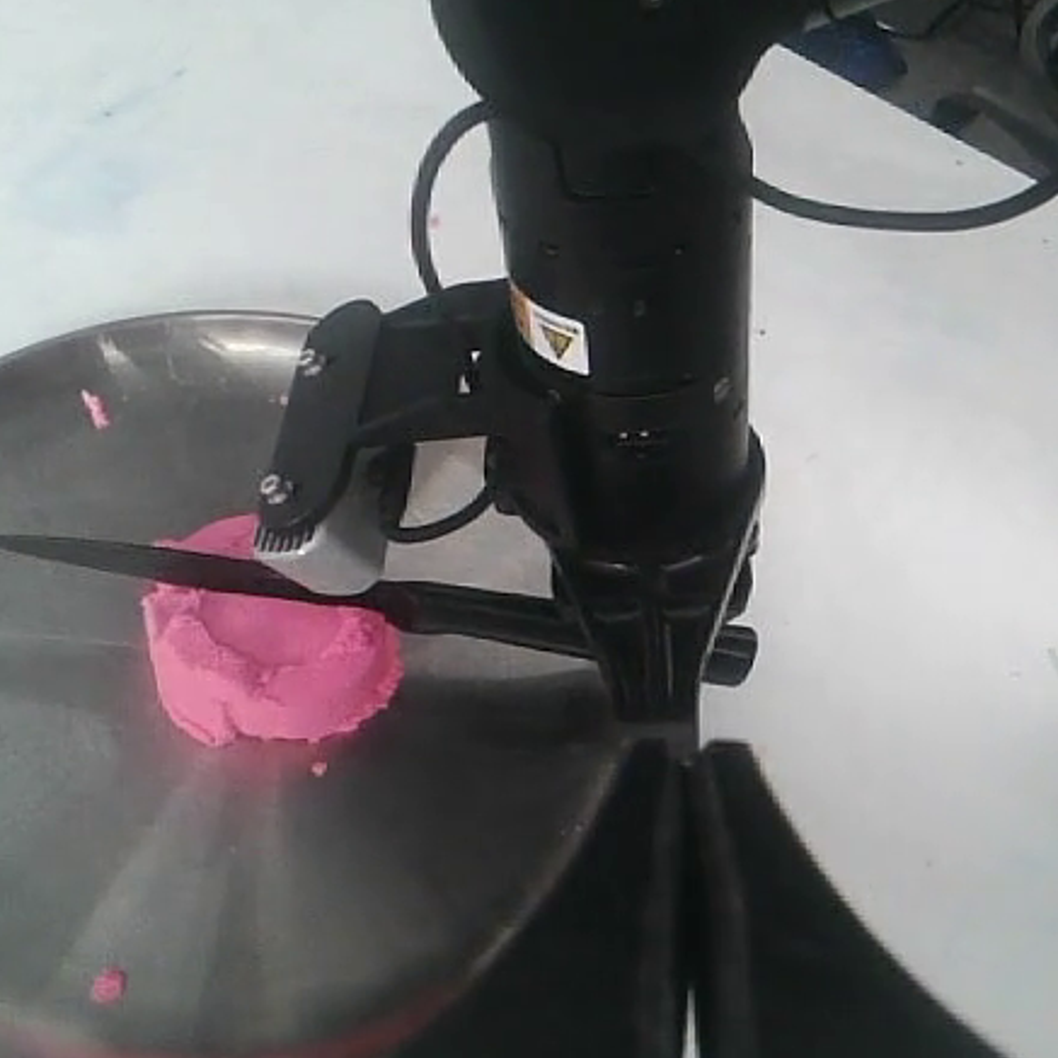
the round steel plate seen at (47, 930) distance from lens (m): 0.315
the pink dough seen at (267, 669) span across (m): 0.038
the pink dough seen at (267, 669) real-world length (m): 0.070
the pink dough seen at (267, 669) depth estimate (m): 0.343
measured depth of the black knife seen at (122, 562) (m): 0.361
